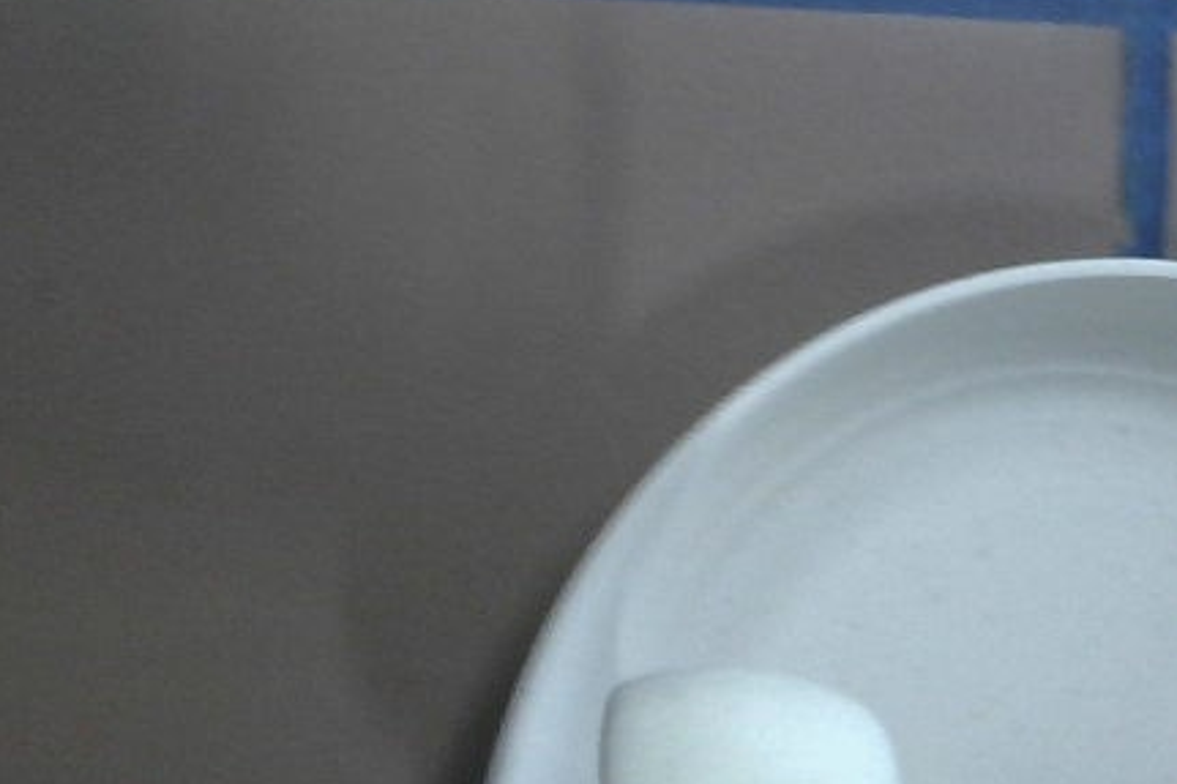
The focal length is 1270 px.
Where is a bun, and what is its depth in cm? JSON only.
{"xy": [749, 782], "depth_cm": 14.2}
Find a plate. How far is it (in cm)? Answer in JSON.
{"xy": [1134, 580], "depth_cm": 23.1}
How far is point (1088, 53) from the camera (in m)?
0.246
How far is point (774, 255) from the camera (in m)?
0.238
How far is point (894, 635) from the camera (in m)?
0.227
